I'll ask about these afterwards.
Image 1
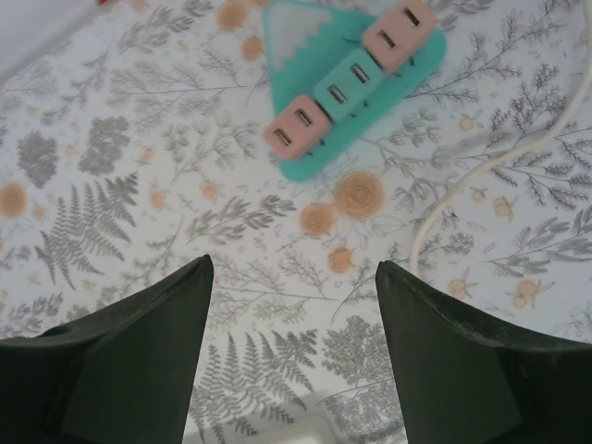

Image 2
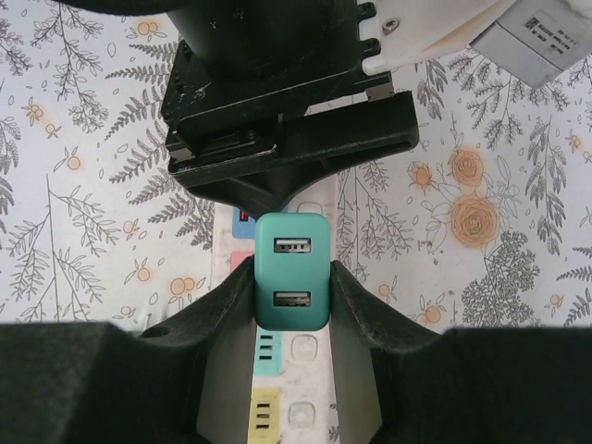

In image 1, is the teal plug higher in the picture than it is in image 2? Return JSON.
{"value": "yes"}
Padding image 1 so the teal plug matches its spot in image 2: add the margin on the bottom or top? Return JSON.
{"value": "top"}
